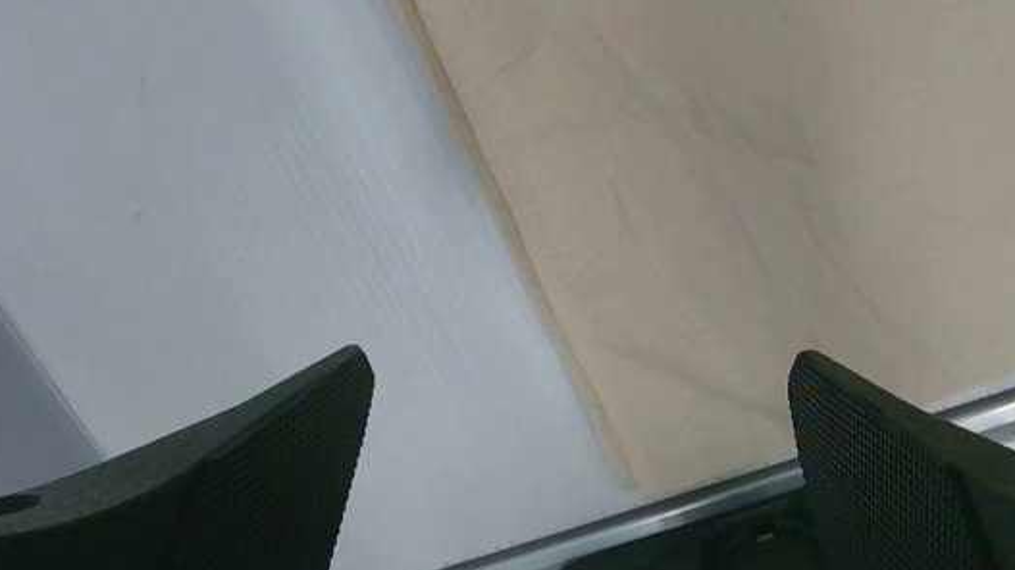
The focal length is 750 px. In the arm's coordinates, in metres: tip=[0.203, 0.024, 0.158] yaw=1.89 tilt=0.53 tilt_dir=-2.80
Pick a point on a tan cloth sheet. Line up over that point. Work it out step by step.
Tan cloth sheet: at (823, 74)
Going straight down, the gripper lands at: (588, 196)
Error right in the image ≈ 0.086 m
Error up in the image ≈ 0.046 m
Image right, in the arm's axes = (cos(yaw), sin(yaw)) = (cos(1.89), sin(1.89)) = (-0.314, 0.949)
Image up, in the arm's axes = (-sin(yaw), cos(yaw)) = (-0.949, -0.314)
Move = error right × image right + error up × image up = 0.086 × (-0.314, 0.949) + 0.046 × (-0.949, -0.314) = (-0.071, 0.067) m
Target = tip + move = (0.203, 0.024) + (-0.071, 0.067) = (0.132, 0.091) m
Length of the move = √((-0.071)² + 0.067²) = 0.098 m
Lined up before moving (within 0.02 m)? 0.098 ≥ 0.02, so no
